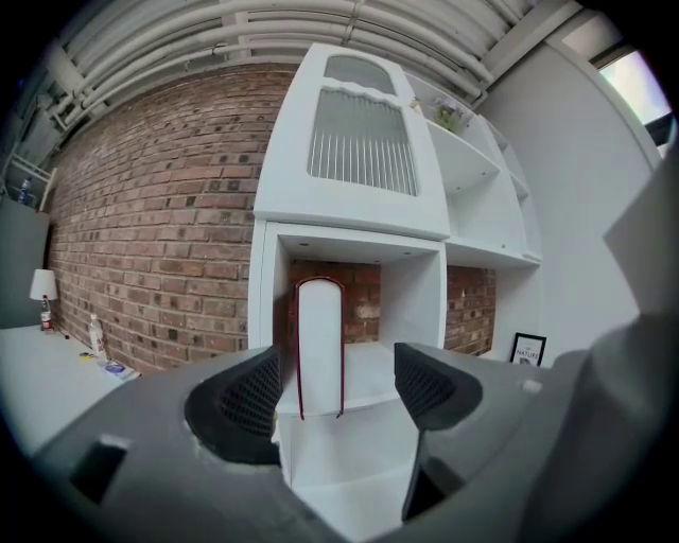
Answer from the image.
Prompt: Could you estimate how far the spot at pixel (214, 323) is from the camera?
Options: 113.9 centimeters | 41.4 centimeters | 68.6 centimeters
Response: 41.4 centimeters

Prompt: Depth reading at the spot at pixel (375, 353)?
Options: 35.8 centimeters | 61.9 centimeters
Response: 35.8 centimeters

Prompt: Could you estimate how far the spot at pixel (282, 159) is from the camera?
Options: 6.0 centimeters | 18.5 centimeters | 10.5 centimeters
Response: 18.5 centimeters

Prompt: The spot at pixel (324, 294) is how far from the camera?
Options: 130.4 centimeters | 32.9 centimeters | 65.5 centimeters | 16.5 centimeters
Response: 16.5 centimeters

Prompt: what is distance of the spot at pixel (211, 147) to the camera
Options: 44.4 centimeters | 25.3 centimeters
Response: 44.4 centimeters

